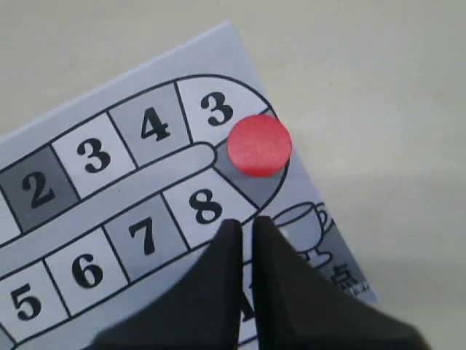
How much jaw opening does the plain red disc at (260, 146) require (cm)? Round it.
roughly 3 centimetres

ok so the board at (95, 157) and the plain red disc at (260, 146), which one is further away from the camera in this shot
The board is deeper.

